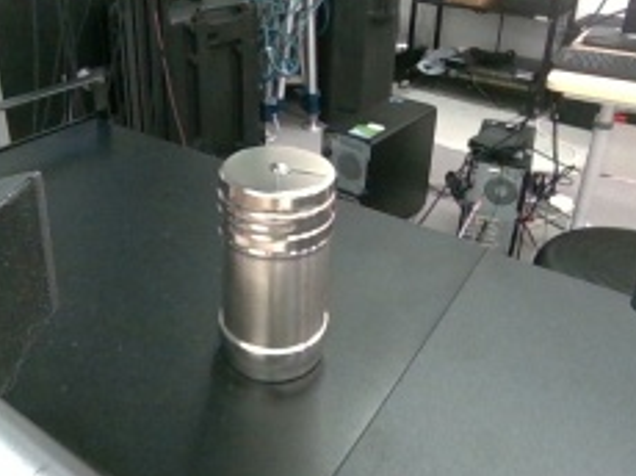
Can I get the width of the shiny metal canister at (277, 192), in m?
0.035 m.
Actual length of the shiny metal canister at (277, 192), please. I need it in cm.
8.5 cm.
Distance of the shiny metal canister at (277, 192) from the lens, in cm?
19.1 cm.
